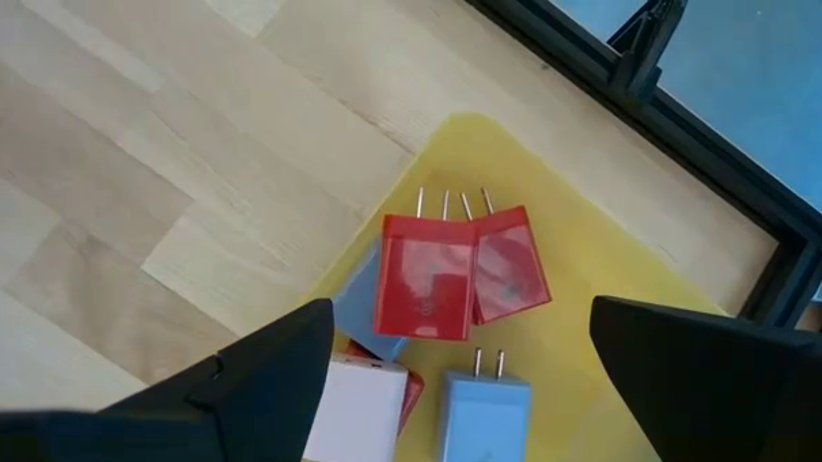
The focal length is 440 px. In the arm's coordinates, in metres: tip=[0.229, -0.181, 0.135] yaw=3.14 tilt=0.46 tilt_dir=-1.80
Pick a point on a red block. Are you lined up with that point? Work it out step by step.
Red block: at (430, 245)
Going straight down, the gripper lands at: (426, 300)
Offset right in the image ≈ 0.002 m
Offset up in the image ≈ 0.025 m
Image right, in the arm's axes = (cos(yaw), sin(yaw)) = (cos(3.14), sin(3.14)) = (-1.000, 0.002)
Image up, in the arm's axes = (-sin(yaw), cos(yaw)) = (-0.002, -1.000)
Move = offset right * image right + offset up * image up = 0.002 * (-1.000, 0.002) + 0.025 * (-0.002, -1.000) = (-0.002, -0.025) m
New position = tip + move = (0.229, -0.181) + (-0.002, -0.025) = (0.227, -0.206) m
Length of the move = sqrt((-0.002)^2 + (-0.025)^2) = 0.025 m
Lined up (within 0.02 m)? 0.025 >= 0.02, so no
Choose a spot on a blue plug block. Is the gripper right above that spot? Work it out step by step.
Blue plug block: at (353, 300)
Going straight down, the gripper lands at: (426, 300)
Offset right in the image ≈ -0.034 m
Offset up in the image ≈ -0.002 m
Image right, in the arm's axes = (cos(yaw), sin(yaw)) = (cos(3.14), sin(3.14)) = (-1.000, 0.002)
Image up, in the arm's axes = (-sin(yaw), cos(yaw)) = (-0.002, -1.000)
Move = offset right * image right + offset up * image up = -0.034 * (-1.000, 0.002) + (-0.002) * (-0.002, -1.000) = (0.034, 0.002) m
New position = tip + move = (0.229, -0.181) + (0.034, 0.002) = (0.263, -0.179) m
Length of the move = sqrt(0.034^2 + 0.002^2) = 0.034 m
Lined up (within 0.02 m)? 0.034 >= 0.02, so no
